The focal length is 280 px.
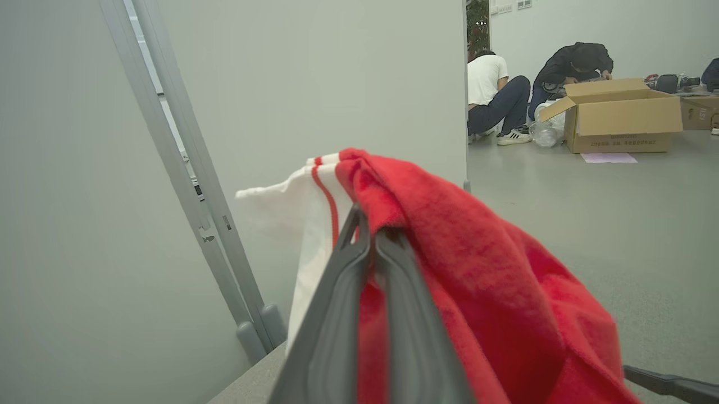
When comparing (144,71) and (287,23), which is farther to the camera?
(287,23)

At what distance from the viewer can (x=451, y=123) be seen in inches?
42.89

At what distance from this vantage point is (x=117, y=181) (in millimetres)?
437

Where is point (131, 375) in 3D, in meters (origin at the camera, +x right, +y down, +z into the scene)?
(-0.427, 0.341, 0.489)

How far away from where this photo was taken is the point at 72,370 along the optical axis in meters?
0.425

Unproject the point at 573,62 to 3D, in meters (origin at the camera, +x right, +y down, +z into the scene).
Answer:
(1.999, -1.229, 2.467)

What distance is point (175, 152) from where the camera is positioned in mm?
489

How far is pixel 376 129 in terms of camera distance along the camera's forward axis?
83.3cm

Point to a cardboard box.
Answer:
(623, 114)

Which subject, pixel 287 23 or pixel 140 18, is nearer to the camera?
pixel 140 18

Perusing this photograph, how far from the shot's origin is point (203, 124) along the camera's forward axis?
20.27 inches

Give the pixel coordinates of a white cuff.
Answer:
(292, 224)

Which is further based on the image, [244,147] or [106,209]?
[244,147]

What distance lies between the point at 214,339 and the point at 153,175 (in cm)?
37.8

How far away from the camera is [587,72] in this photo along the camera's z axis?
2.448 metres

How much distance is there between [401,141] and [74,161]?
0.790 meters

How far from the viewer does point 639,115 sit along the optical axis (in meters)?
1.857

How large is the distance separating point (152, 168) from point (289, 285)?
403 millimetres

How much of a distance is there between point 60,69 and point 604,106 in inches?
107.31
